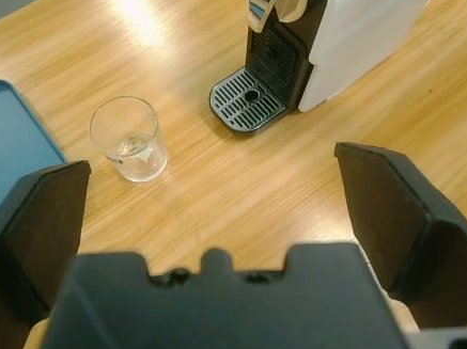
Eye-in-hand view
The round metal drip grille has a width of 8.1 cm.
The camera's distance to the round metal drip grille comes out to 40.1 cm.
